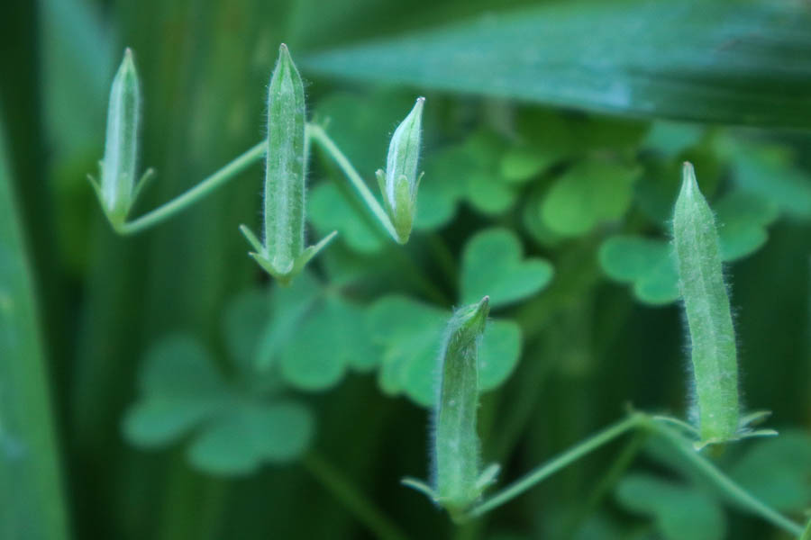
How wide does the hand have to open to take the clover-like leaf at <213, 412> in cm? That'd be about 1.5 centimetres.
Say how far the clover-like leaf at <213, 412> is from the green seed pod at <706, 311>. Use cm. I get 5.8 centimetres.
Let me know the depth of the blurred green leaf at <658, 252>. Use cm. Roughly 10.0 centimetres.
Compute the real length of the green seed pod at <706, 311>. Use cm. About 1.5 centimetres, I think.
what length is the thin green stem at <555, 464>
Use cm. 1.2 centimetres.
